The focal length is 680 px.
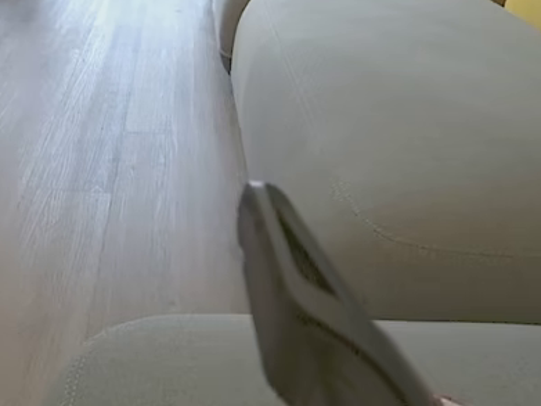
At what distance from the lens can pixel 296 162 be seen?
928 millimetres

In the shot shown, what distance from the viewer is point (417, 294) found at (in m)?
0.72

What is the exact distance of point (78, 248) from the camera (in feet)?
3.92

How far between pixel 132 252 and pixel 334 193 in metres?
0.51

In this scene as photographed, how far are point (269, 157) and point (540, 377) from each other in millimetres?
585

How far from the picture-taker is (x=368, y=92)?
988mm

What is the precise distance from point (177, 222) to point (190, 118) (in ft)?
1.53

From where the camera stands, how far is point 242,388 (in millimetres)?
500

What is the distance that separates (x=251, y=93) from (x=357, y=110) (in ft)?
1.33

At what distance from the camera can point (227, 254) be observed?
48.57 inches

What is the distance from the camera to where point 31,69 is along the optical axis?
190.1 cm

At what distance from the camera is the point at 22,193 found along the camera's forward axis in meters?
1.31

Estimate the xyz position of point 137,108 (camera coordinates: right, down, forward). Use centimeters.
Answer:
(-33.0, -23.2, 171.8)

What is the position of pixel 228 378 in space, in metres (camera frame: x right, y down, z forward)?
(-0.031, 0.120, 0.506)

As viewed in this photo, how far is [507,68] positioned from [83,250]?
2.384 feet

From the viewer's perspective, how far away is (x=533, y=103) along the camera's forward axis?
995 millimetres

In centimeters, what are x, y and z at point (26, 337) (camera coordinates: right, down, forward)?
(-35.1, 20.0, 99.1)

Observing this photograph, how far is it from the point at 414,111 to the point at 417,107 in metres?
0.02
